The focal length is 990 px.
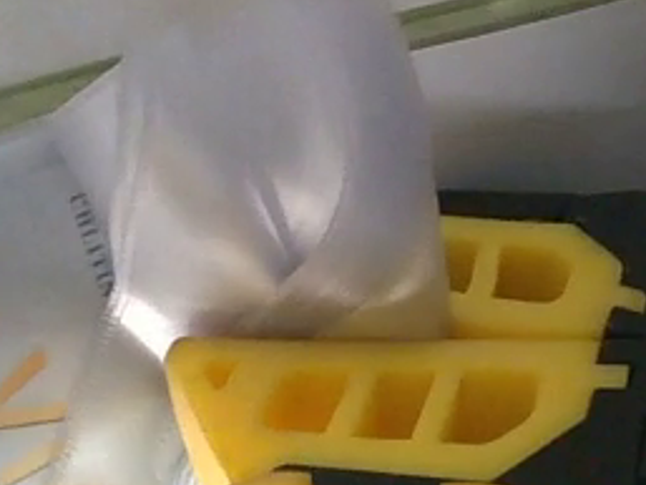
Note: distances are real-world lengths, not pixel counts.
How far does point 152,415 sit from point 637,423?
8.6 centimetres

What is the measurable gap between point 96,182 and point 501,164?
0.255 feet

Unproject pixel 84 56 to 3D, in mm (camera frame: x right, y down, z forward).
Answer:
(-36, -28, 150)

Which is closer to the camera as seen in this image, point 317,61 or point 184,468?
point 317,61

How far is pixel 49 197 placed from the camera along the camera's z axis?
0.148 metres

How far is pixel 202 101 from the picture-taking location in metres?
0.105

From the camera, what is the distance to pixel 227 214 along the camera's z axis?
0.363 ft

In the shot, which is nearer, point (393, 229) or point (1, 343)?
point (393, 229)

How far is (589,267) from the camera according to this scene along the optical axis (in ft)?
0.393

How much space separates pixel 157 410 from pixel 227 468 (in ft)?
0.162

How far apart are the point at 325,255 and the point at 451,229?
2.7 centimetres

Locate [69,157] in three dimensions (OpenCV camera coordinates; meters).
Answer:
(-0.037, -0.013, 0.148)

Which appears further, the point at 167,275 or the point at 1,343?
the point at 1,343

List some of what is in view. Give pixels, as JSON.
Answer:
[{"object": "card holder", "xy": [591, 6]}]

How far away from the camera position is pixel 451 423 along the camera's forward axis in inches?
4.35

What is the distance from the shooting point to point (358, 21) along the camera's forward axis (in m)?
0.104

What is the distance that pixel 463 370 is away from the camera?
113 millimetres

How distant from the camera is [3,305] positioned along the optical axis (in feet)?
0.478
